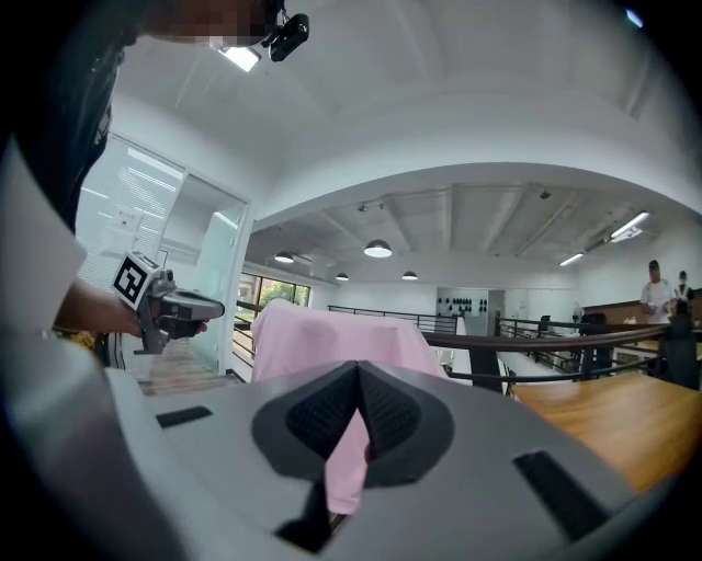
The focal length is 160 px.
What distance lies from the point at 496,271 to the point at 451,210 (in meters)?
3.733

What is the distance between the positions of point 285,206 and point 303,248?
516.0 cm

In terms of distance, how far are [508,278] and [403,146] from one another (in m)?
6.912

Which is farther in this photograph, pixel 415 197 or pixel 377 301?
pixel 377 301

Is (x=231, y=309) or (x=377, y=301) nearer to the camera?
(x=231, y=309)

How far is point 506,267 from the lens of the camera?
5.276 m

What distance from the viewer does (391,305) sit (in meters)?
7.482

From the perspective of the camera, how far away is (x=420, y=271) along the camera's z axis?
690.5 centimetres

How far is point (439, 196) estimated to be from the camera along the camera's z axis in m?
3.567

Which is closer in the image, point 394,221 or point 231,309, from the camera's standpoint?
point 231,309

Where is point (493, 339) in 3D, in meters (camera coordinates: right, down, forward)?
(0.816, 0.357, 0.790)

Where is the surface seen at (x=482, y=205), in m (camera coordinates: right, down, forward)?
(3.268, -1.925, 3.477)

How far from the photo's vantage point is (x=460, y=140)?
101.5 centimetres

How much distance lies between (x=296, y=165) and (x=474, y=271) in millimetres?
6984

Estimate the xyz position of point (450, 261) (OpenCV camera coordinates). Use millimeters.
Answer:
(3967, -764, 6415)

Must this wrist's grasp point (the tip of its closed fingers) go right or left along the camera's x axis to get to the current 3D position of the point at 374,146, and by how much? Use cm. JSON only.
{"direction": "right", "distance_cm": 20.0}

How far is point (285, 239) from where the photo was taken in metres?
6.352

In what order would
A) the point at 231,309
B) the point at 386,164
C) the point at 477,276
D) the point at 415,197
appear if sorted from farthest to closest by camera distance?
the point at 477,276
the point at 415,197
the point at 231,309
the point at 386,164

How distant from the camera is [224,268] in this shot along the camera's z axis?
195.9cm

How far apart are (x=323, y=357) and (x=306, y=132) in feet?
10.981

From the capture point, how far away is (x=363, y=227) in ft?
17.787

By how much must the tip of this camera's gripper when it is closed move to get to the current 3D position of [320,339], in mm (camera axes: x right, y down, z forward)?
(-40, 26, 103)

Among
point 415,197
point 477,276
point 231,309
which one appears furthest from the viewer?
point 477,276

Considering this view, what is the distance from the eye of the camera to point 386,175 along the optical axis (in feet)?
4.191

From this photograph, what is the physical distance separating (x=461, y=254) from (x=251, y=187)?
7.300 meters

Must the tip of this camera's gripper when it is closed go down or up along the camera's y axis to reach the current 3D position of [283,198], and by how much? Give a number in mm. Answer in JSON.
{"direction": "up", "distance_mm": 1162}

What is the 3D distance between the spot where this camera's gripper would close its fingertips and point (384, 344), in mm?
93
